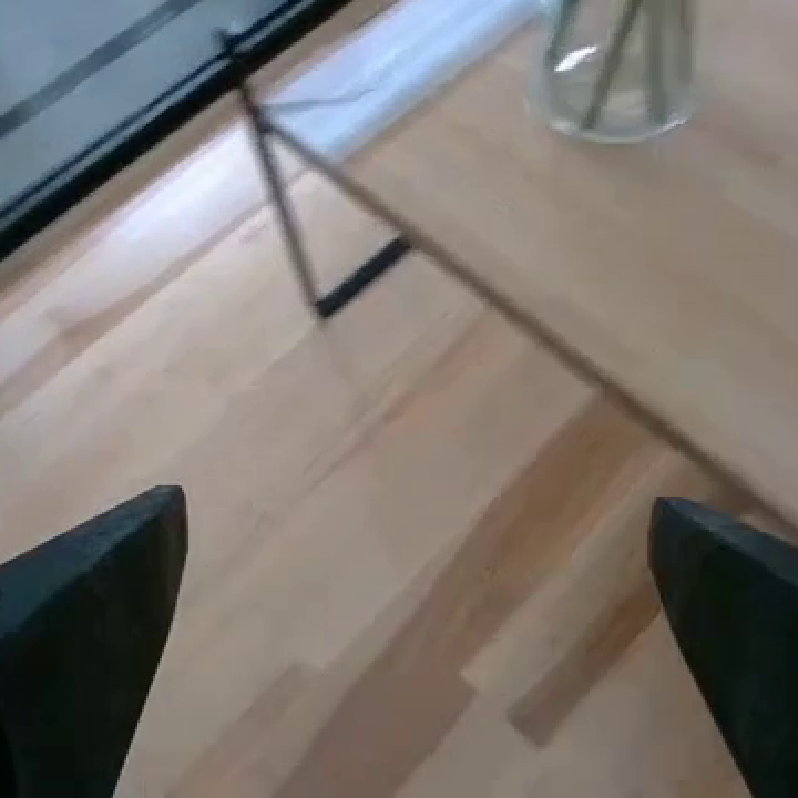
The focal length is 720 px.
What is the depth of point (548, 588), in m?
0.324
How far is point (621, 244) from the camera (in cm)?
22.7
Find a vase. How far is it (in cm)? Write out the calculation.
Location: (612, 89)
Endpoints: (537, 72), (692, 72)
Span in the image = 692 - 537 = 155 px
Real span ≈ 5.3 cm
Distance = focal length · real span / span in the image = 720 · 5.3 / 155 = 24.6 cm
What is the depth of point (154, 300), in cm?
42.0
